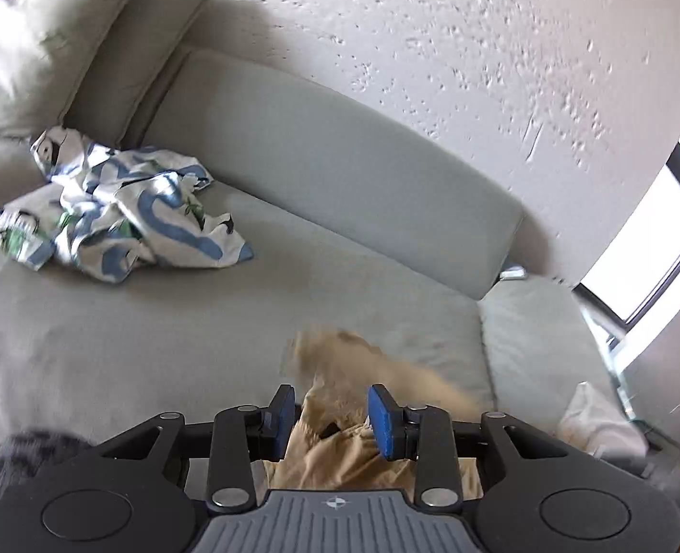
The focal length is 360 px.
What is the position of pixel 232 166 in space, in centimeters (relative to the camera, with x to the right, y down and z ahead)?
(-22.1, -23.0, 68.9)

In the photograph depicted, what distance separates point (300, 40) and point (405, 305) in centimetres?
64.6

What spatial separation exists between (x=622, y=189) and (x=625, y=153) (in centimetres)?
10.7

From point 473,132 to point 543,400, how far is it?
2.006 feet

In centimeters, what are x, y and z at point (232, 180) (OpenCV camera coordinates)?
(-21.9, -20.2, 69.3)

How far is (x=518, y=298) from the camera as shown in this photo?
0.702 m

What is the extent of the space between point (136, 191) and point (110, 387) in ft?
0.806

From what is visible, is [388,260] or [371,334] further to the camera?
[388,260]

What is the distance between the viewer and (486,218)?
729mm

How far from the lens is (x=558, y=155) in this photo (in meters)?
0.743

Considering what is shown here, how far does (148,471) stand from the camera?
5.9 cm

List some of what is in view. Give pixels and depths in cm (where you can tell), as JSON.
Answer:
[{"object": "side cushion", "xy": [539, 335], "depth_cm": 60.3}, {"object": "tan garment", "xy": [357, 431]}]

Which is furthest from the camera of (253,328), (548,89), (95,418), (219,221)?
(548,89)

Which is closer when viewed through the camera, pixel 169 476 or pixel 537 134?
pixel 169 476

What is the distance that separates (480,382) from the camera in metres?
0.504

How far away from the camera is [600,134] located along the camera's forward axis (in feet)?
2.252

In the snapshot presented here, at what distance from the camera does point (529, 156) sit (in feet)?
2.495

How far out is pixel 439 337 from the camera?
55.2 cm
